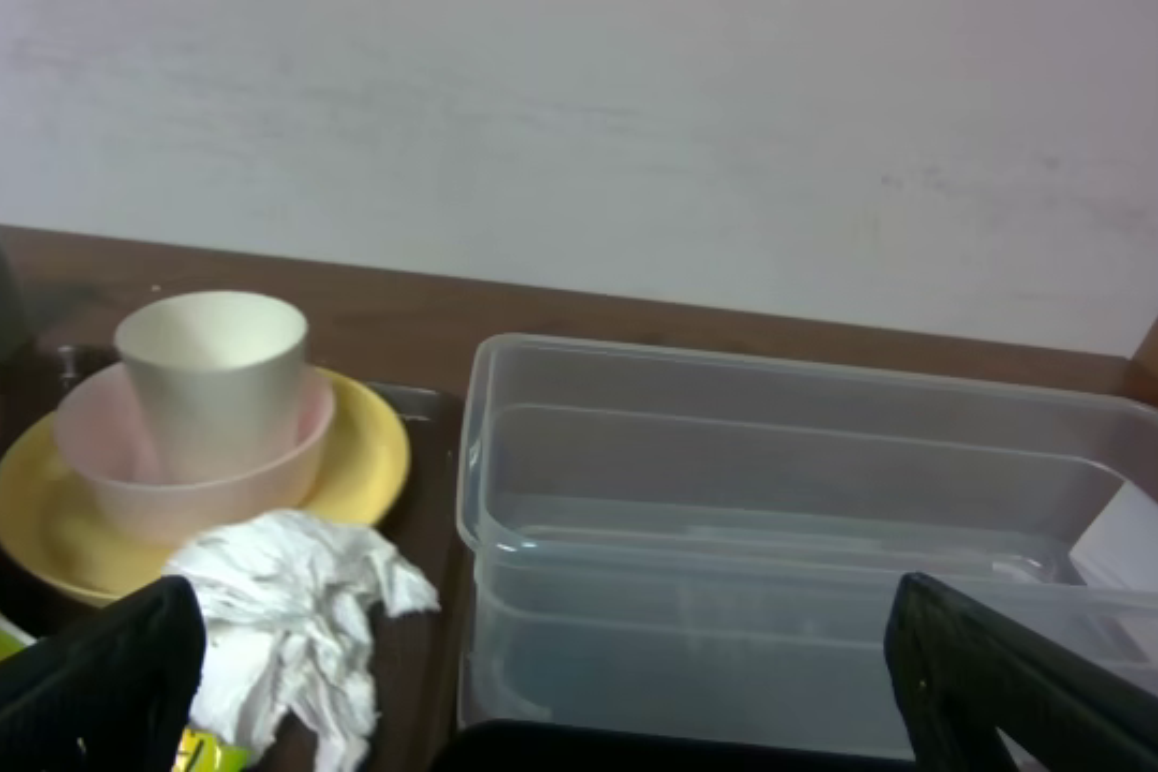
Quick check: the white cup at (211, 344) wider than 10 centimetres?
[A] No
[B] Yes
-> [A] No
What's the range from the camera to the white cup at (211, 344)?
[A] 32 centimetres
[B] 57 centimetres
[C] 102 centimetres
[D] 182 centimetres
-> [A] 32 centimetres
